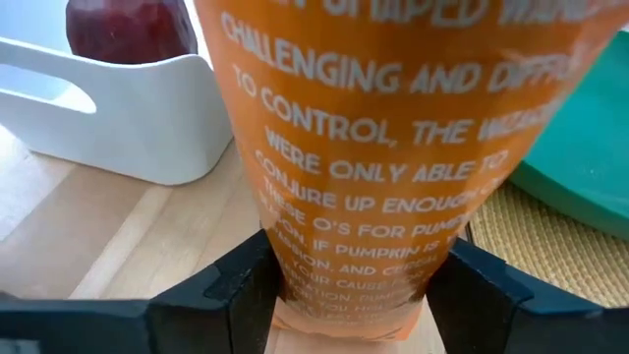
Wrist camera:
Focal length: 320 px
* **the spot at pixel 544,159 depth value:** 20.7 centimeters
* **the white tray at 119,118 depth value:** 13.7 centimeters
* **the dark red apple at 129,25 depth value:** 14.5 centimeters
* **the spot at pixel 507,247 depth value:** 16.6 centimeters
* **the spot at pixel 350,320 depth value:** 9.0 centimeters
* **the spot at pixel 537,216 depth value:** 17.9 centimeters
